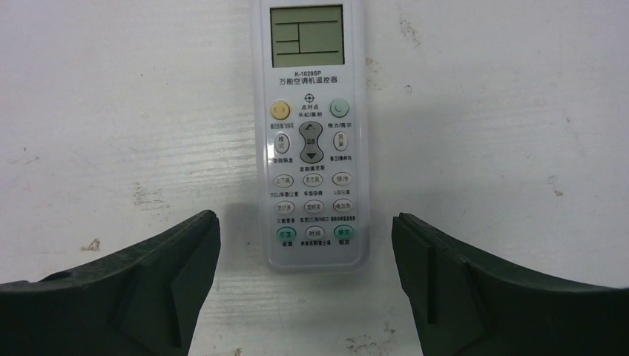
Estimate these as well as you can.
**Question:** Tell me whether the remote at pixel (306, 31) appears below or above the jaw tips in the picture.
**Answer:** above

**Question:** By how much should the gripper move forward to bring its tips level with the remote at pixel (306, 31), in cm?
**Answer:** 5.4 cm

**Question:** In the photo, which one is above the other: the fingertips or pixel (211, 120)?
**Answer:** pixel (211, 120)

